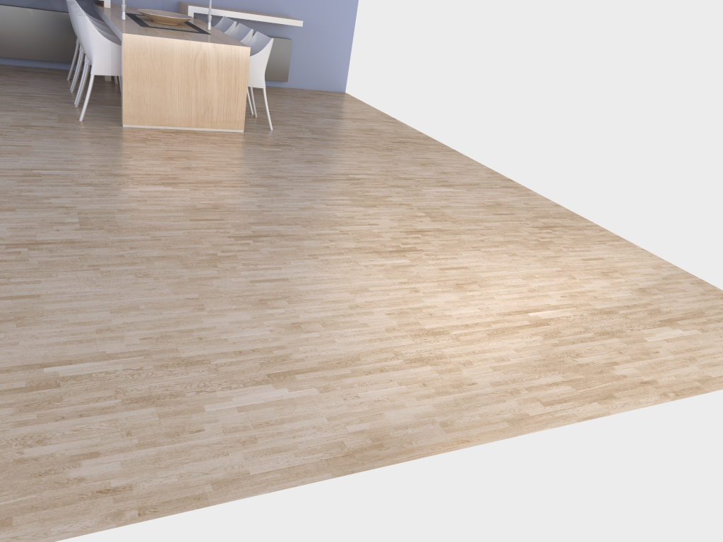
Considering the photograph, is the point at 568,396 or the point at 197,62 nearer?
the point at 568,396

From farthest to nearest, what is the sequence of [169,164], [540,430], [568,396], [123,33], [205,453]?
[123,33] → [169,164] → [568,396] → [540,430] → [205,453]

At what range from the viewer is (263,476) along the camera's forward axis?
6.07 ft

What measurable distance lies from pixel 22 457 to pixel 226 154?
3.35m

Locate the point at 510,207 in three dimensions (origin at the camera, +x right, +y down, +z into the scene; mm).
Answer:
(1130, -484, 4738)

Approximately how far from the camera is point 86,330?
2383 millimetres

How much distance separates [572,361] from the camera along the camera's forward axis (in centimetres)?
276

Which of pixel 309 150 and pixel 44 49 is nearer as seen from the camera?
pixel 309 150

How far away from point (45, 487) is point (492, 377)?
1627 millimetres

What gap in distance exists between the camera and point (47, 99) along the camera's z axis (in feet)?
18.0

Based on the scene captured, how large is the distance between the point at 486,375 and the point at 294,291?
972 mm

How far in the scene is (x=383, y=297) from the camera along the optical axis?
303 cm

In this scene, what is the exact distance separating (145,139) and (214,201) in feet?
4.51

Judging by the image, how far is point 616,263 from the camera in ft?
13.1

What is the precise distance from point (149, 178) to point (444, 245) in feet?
6.35

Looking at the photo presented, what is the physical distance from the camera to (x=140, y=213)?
11.5 feet

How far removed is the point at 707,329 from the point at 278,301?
2.25 m

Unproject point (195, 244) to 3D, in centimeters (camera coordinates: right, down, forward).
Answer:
(-86, -14, 324)

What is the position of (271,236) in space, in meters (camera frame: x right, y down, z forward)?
(-0.50, -0.19, 3.49)

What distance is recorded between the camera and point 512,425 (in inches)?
89.2

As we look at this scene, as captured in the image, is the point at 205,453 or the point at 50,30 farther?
the point at 50,30

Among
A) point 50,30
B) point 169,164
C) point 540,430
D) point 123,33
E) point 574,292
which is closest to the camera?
point 540,430

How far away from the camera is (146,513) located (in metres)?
1.66
